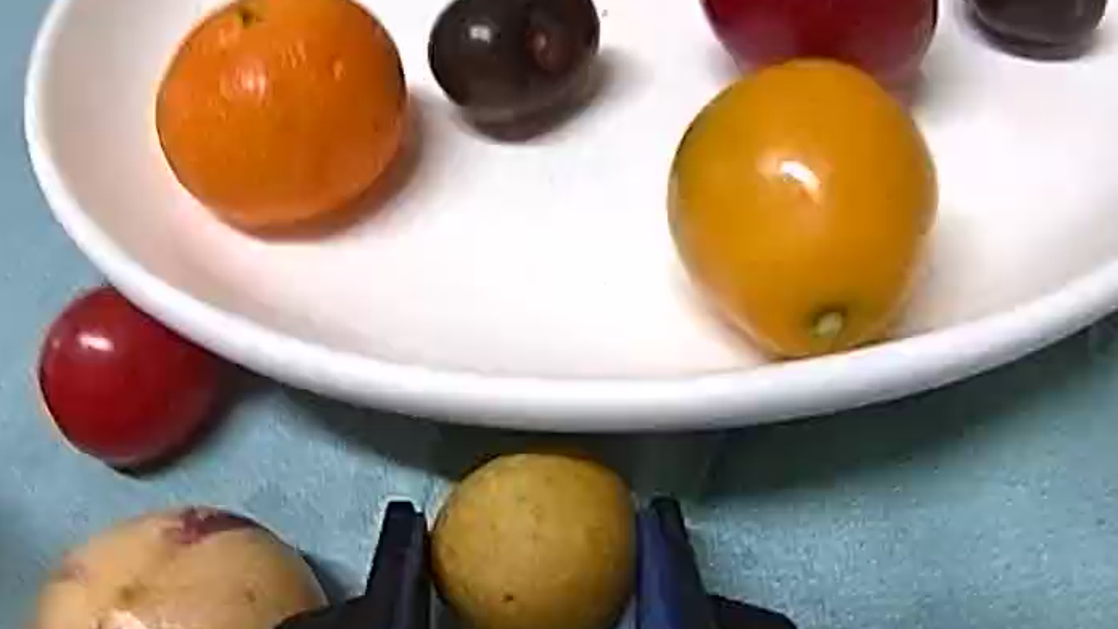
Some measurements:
How much jaw opening does the smooth orange fruit near (279, 98) require in cm? Answer in JSON. Answer: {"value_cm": 4.4}
Of the two, the smooth orange fruit near (279, 98) and the tan round fruit near (163, 613), which one is farther back? Answer in JSON. Answer: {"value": "smooth orange fruit"}
The plate near (512, 287) and the tan round fruit near (163, 613): distance in cm? Answer in JSON. Answer: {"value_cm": 7.7}
